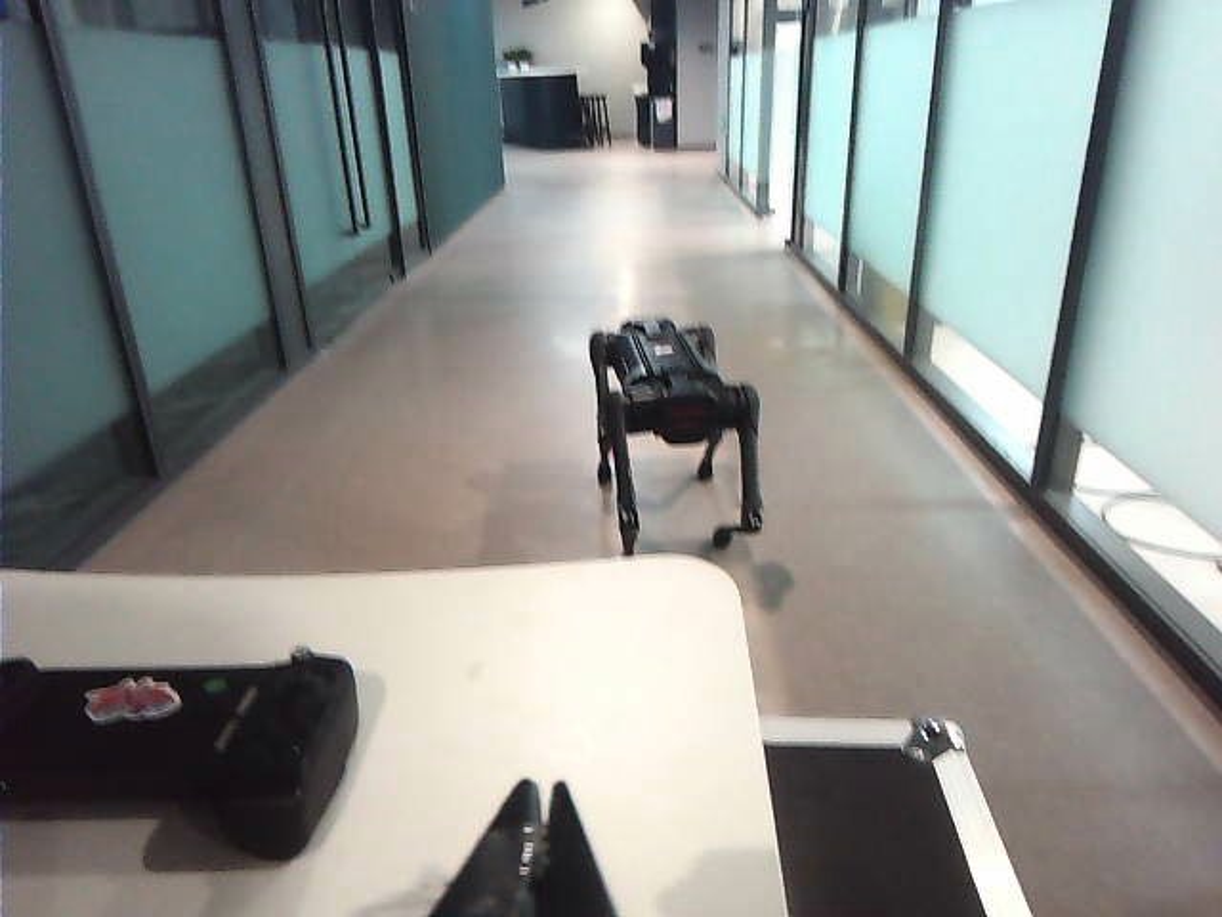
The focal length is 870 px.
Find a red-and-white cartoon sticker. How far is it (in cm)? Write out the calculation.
Pixel: (146, 698)
Edges: (86, 702), (177, 696)
Apparent span = sqrt((177 - 86)^2 + (702 - 696)^2) = 91 px
Real span ≈ 4.5 cm
Depth = focal length * real span / apparent span = 870 * 4.5 / 91 = 43.0 cm
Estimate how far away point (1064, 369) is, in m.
2.020
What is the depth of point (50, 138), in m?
1.949
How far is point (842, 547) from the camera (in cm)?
201.2
